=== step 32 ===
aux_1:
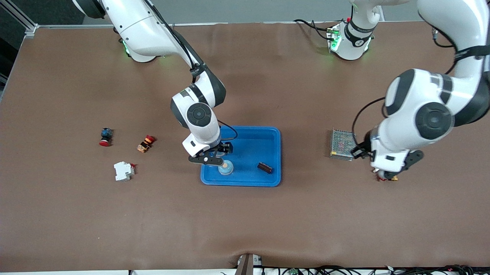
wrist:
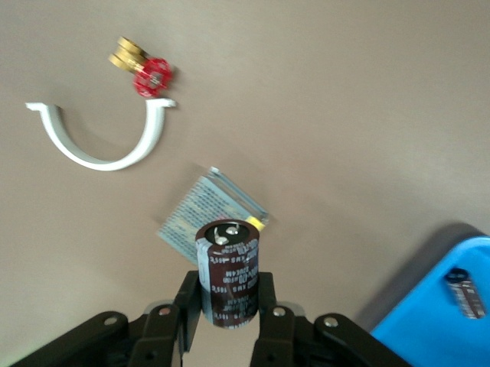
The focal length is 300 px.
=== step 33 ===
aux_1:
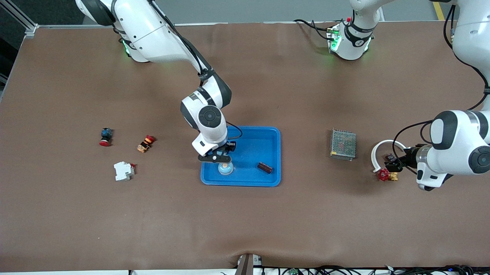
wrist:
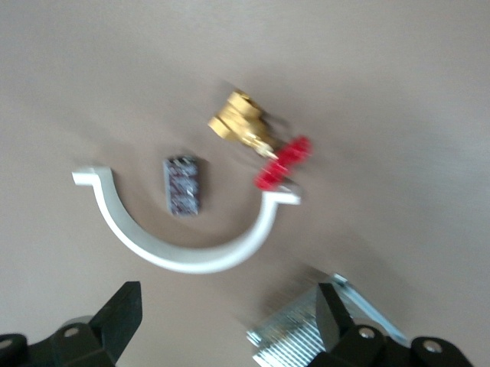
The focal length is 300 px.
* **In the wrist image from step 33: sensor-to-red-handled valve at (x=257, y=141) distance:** 8.8 inches.
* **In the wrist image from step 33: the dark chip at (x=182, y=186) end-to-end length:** 2.0 inches.
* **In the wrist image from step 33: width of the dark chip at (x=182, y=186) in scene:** 1.1 inches.
